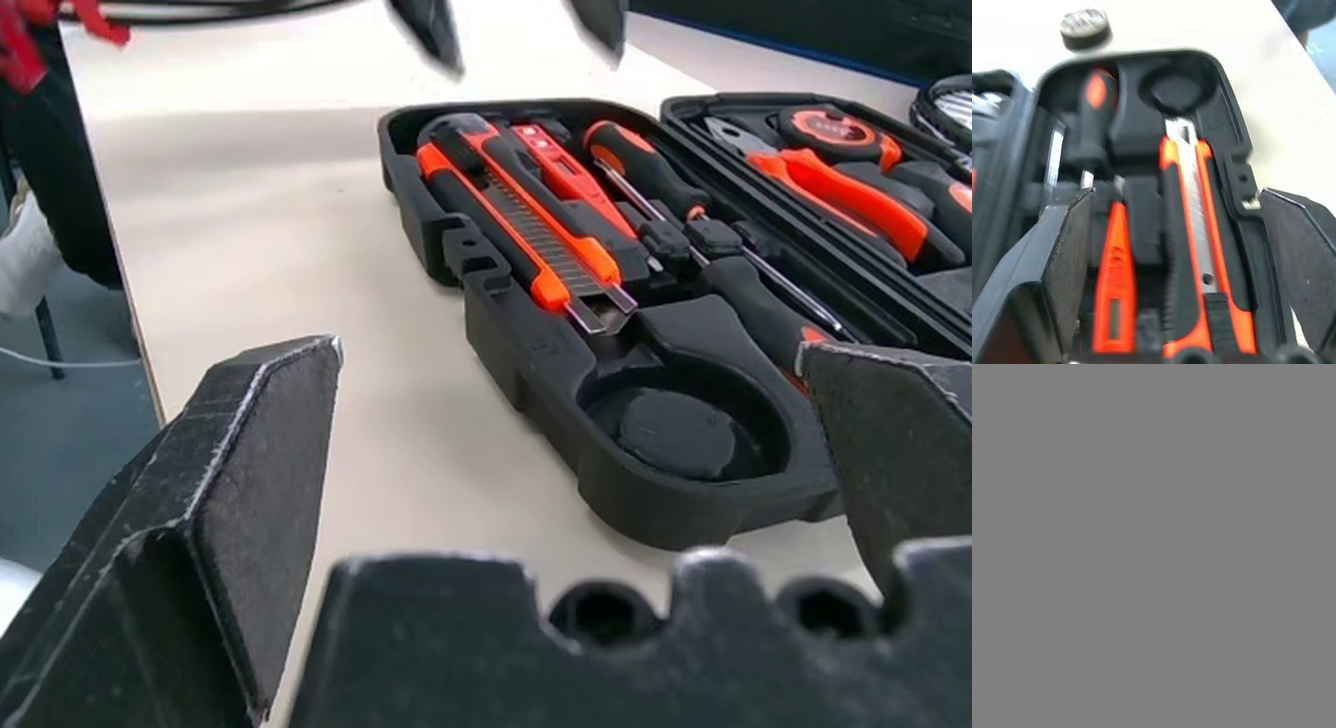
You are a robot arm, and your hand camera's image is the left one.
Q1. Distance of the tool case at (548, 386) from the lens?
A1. ~204 mm

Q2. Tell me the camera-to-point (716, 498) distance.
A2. ~175 mm

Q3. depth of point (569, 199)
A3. ~295 mm

